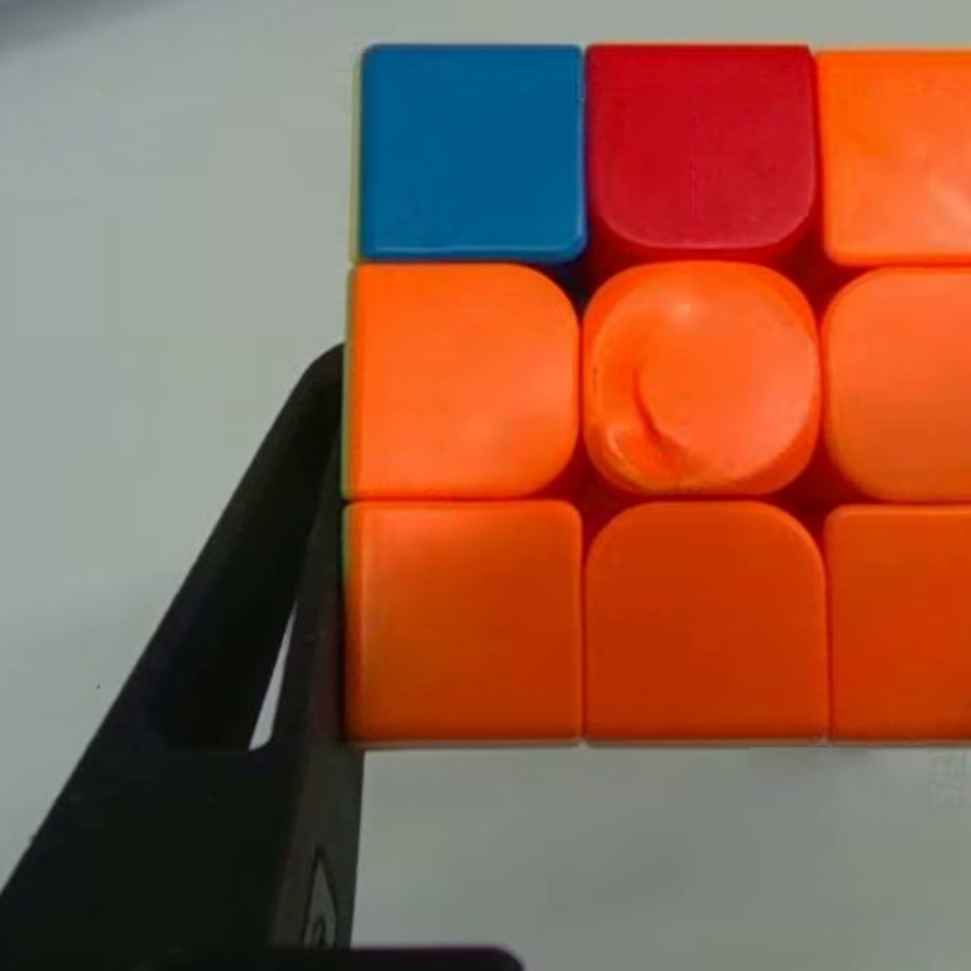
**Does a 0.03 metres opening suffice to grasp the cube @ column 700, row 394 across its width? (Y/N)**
Y.

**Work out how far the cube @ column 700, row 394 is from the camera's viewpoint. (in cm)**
10.0 centimetres.

